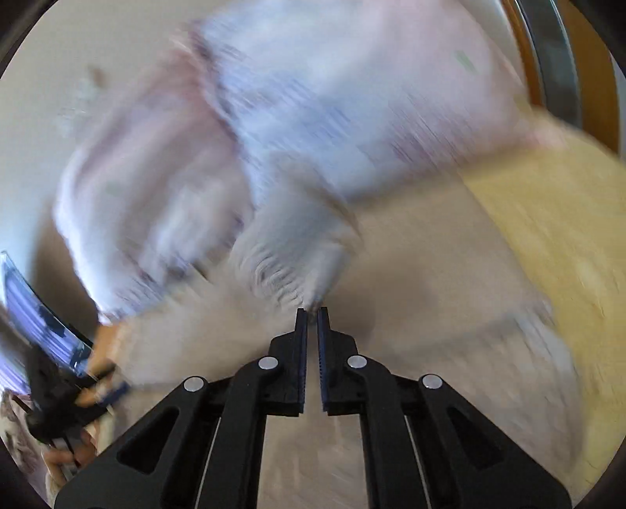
I'm trying to figure out if the point at <441, 361> or the point at <231, 91> is closer to the camera. Which? The point at <441, 361>
Give me the range from the camera to the point at <267, 79>. In cm, please. Roughly 22.6 cm
Does the point at <225, 392> appear closer to the camera than the point at <393, 292> in this picture? Yep
The point at <267, 79> from the point at <231, 91>, distance (cm)? Roughly 5.6 cm
Report the depth value at the point at <379, 309>. In cm, please. Roughly 17.1 cm
distance from camera to the point at <138, 288> (cm)? Roughly 35.0 cm
How much distance lies between the point at <138, 288> and the point at <441, 361>, point to point (cm)? Roughly 45.3 cm
how far apart the point at <379, 309> and the point at <393, 292>
In cm, please. Roughly 1.7 cm
